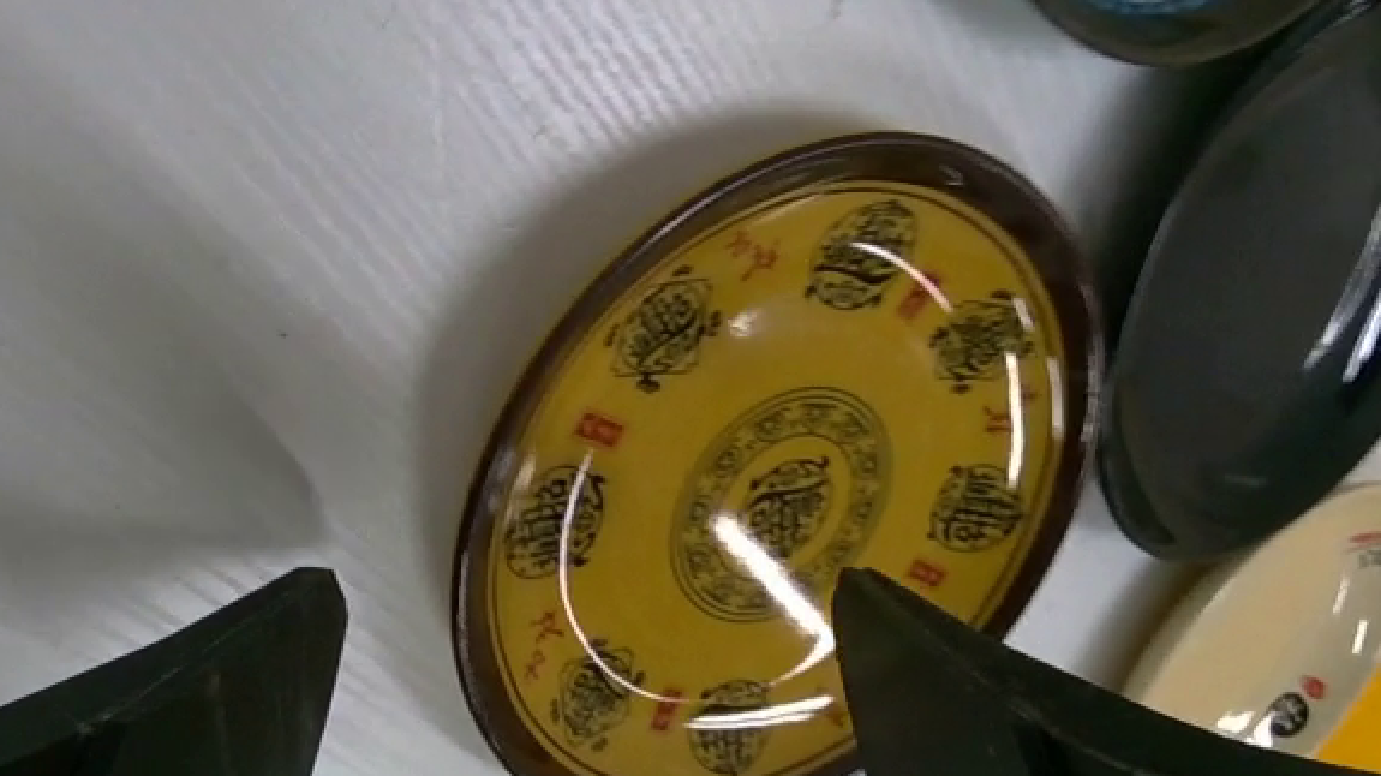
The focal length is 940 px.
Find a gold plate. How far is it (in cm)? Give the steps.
Position in the image: (834, 373)
Endpoints: (491, 739), (1058, 216)
Span in pixels = √((1058 − 491)² + (739 − 216)²) = 771 px
Physical span ≈ 14.8 cm
Distance from the camera = focal length × physical span ÷ span in pixels = 940 × 14.8 ÷ 771 = 18.0 cm
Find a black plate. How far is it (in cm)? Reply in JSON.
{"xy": [1245, 392], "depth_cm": 25.5}
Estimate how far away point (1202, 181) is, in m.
0.204
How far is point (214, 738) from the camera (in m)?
0.106
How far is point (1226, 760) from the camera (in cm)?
7.3
